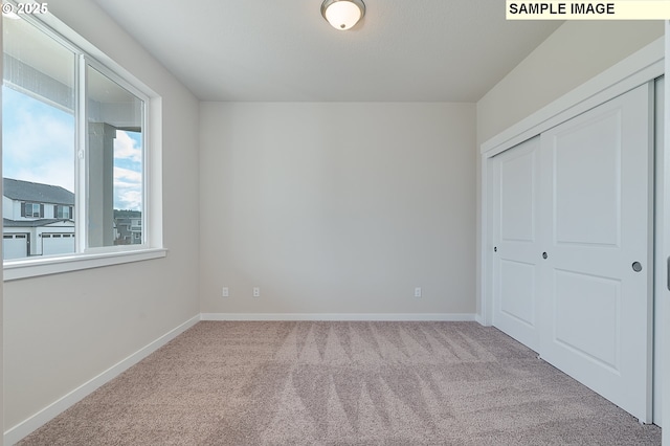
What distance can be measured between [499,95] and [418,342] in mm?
2675

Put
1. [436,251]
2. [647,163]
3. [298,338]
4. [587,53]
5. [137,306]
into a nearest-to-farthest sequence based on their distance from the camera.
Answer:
1. [647,163]
2. [587,53]
3. [137,306]
4. [298,338]
5. [436,251]

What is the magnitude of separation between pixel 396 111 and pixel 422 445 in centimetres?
333

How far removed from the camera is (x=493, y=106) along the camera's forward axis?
3441 mm

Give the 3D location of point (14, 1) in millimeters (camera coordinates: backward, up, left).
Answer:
(-1777, 1250, 1812)

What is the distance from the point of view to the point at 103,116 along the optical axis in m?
2.45

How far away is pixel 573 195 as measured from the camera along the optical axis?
7.73ft

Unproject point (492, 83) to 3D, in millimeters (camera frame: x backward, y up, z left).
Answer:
(-3338, 1482, -1671)

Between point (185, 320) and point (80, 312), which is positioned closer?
point (80, 312)

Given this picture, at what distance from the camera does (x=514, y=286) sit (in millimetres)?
3166

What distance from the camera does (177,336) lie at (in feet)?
10.6

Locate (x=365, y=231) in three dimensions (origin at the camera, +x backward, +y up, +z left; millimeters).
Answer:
(-3832, -108, -376)

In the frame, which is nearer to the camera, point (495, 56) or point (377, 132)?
point (495, 56)

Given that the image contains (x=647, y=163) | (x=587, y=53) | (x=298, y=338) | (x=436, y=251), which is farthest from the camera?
(x=436, y=251)

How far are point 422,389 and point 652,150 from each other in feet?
6.70

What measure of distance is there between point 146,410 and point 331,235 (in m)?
2.42

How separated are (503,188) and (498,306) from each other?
50.4 inches

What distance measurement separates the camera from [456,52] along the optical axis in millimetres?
2777

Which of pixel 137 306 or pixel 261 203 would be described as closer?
pixel 137 306

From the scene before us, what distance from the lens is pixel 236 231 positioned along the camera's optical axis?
3.83 m

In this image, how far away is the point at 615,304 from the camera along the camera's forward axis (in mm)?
2020

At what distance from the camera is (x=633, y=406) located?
188 cm

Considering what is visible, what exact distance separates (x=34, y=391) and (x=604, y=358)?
11.5 feet
